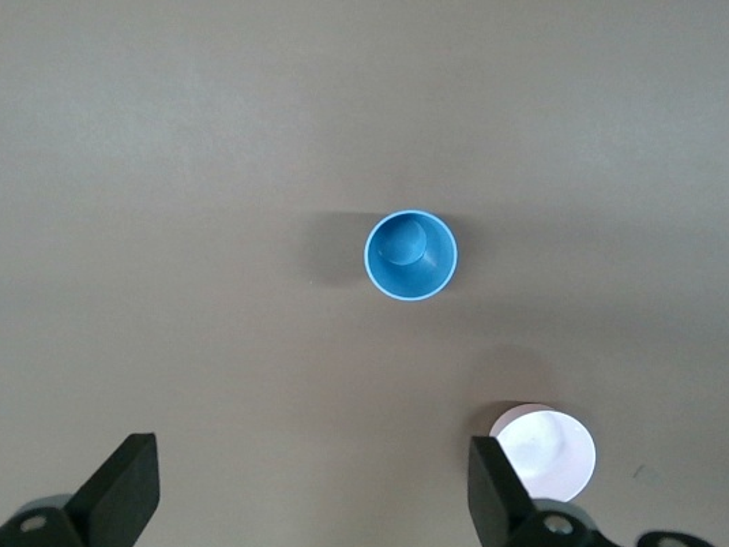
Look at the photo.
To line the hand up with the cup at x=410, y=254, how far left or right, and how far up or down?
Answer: Adjust 8.0 centimetres right and 4.0 centimetres up.
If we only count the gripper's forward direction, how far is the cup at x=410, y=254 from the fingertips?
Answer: About 41.8 centimetres.
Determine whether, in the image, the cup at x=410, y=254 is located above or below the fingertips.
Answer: The cup at x=410, y=254 appears above the fingertips in the image.
